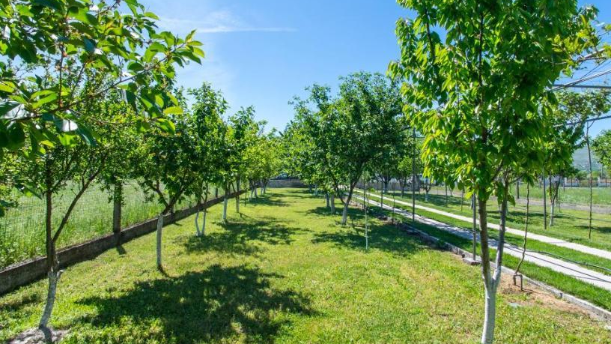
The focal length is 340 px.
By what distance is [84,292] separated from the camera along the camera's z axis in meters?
7.78

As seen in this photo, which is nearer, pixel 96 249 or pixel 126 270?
pixel 126 270

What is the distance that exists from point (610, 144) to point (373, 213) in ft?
44.9

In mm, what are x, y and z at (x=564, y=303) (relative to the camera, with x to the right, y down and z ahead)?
(5091, 2535, 6646)

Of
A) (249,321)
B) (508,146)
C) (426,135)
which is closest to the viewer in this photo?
(508,146)

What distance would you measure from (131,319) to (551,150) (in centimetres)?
731

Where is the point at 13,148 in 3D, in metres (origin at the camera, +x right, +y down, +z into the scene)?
(-1.12, -0.10, 1.38)

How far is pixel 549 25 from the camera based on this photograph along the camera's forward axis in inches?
134

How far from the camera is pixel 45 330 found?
5.97 metres

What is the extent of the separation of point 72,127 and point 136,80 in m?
0.70

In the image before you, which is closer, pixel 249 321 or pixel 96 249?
pixel 249 321

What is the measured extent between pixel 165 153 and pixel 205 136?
136 cm

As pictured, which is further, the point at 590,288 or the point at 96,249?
the point at 96,249

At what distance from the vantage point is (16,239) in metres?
8.62

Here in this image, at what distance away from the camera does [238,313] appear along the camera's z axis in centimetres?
656

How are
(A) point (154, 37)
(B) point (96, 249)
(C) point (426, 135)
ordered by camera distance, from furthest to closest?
1. (B) point (96, 249)
2. (C) point (426, 135)
3. (A) point (154, 37)

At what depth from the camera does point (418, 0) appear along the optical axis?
170 inches

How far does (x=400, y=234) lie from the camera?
47.5 ft

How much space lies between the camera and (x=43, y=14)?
7.45 ft

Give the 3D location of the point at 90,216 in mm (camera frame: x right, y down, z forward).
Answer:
(-7399, 1431, 12471)

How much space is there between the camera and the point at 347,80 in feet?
54.8

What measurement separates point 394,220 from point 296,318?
12.1 meters

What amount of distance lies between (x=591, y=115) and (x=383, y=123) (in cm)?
893
